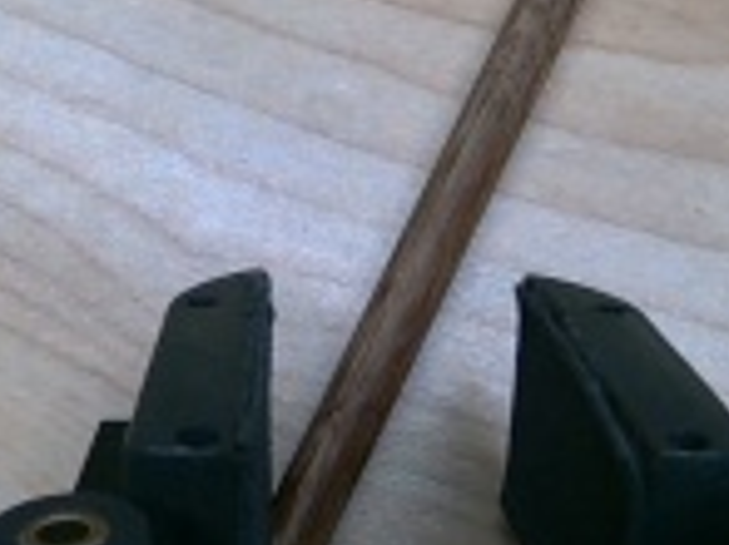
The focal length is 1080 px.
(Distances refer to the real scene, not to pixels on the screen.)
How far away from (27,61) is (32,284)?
0.028 metres

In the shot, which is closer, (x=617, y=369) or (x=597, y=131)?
(x=617, y=369)

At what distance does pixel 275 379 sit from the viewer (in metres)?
0.114

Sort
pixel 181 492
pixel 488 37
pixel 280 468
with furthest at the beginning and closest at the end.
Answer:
pixel 488 37 > pixel 280 468 > pixel 181 492

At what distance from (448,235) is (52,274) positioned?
1.72 inches

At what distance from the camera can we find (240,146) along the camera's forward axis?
12.4 cm

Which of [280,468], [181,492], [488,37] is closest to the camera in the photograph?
[181,492]

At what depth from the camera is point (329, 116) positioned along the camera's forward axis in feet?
0.416

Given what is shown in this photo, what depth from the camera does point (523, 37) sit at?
0.431 ft

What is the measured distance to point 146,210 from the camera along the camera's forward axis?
0.120 m

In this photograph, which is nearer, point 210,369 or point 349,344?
point 210,369

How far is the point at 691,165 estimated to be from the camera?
129mm

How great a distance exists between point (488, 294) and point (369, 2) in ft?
0.131

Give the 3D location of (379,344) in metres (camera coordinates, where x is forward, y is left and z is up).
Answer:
(0.114, -0.001, -0.008)

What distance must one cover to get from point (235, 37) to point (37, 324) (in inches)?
1.66

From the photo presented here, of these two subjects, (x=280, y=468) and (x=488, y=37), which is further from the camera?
(x=488, y=37)

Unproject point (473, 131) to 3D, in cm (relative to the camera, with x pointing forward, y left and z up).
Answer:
(12.6, -1.2, 1.6)

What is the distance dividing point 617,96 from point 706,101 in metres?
0.011

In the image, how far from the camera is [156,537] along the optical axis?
2.77 inches

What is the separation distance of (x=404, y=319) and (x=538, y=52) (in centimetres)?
3.9

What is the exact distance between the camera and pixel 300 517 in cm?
10.6

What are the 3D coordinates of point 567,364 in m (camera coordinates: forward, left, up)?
(0.083, -0.015, -0.007)

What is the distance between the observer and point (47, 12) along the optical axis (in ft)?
0.422
